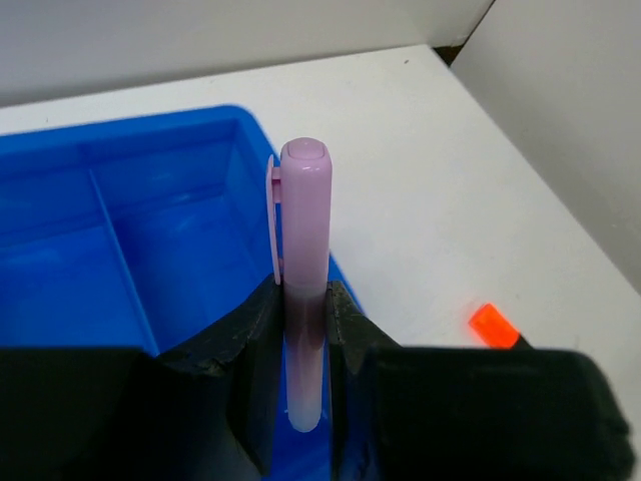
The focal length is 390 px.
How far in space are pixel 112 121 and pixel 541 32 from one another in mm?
461

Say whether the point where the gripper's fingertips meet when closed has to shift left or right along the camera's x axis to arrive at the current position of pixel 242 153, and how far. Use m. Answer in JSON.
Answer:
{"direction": "left", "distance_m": 0.040}

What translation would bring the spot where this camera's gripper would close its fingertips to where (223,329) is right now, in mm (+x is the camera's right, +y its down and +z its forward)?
(-16, 3, -58)

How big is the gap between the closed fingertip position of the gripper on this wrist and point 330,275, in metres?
0.050

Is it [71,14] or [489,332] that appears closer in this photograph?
[71,14]

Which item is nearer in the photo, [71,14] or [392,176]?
[71,14]

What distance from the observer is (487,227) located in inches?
14.68

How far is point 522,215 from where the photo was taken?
398mm

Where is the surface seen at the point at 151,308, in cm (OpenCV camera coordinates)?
(-10.3, 3.9, 24.0)

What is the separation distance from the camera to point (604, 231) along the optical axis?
0.457m

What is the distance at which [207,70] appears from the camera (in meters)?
0.349

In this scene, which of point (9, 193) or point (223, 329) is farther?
point (9, 193)

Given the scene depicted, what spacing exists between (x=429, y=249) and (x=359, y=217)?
6.7cm

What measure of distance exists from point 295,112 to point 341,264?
154 mm

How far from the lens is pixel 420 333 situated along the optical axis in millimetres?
296

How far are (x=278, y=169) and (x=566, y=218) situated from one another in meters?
0.418

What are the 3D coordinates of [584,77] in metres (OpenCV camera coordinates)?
(0.285, -0.179, 0.420)

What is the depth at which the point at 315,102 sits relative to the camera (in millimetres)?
377

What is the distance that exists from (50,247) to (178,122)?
11.2 centimetres

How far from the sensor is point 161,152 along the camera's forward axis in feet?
0.726

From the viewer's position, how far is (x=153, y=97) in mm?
318

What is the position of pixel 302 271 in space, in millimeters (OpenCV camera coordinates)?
(-5, 8, 118)

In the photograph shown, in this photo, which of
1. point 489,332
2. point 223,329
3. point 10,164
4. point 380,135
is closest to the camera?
point 223,329

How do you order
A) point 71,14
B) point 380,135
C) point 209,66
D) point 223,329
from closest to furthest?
point 223,329 → point 71,14 → point 209,66 → point 380,135

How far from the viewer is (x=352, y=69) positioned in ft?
1.374

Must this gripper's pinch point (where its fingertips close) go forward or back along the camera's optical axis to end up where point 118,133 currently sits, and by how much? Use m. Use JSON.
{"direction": "forward", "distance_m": 0.048}

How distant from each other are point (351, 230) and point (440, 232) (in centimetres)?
8.7
